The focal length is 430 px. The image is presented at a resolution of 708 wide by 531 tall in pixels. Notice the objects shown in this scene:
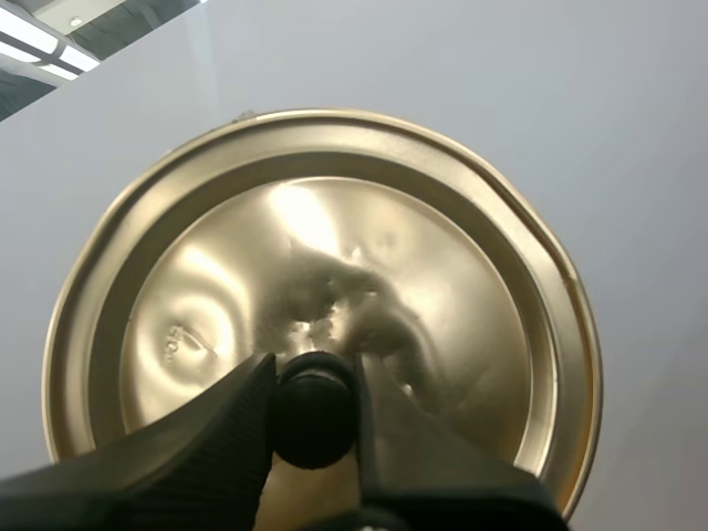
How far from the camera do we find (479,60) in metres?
0.426

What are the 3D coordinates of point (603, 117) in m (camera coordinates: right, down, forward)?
(0.239, -0.145, 0.422)

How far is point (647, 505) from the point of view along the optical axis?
1.582 ft

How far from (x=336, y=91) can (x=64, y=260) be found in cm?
32.1

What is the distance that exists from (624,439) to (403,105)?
41.8cm

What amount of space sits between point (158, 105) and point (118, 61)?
0.060 metres

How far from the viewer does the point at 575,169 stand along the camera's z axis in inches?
16.61

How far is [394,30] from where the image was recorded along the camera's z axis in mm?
430

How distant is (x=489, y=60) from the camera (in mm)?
426

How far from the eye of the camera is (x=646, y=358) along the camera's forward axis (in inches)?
16.92

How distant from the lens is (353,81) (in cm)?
42.9

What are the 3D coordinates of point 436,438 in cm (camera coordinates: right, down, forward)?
(1.3, 3.0, 7.3)

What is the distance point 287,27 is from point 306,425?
43.1 centimetres

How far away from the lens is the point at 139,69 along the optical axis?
1.407ft

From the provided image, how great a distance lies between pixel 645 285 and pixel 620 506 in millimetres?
255

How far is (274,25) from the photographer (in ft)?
1.413

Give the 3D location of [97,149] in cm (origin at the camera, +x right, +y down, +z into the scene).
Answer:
(-26.4, -11.5, 42.6)

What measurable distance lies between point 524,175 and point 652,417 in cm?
29.0
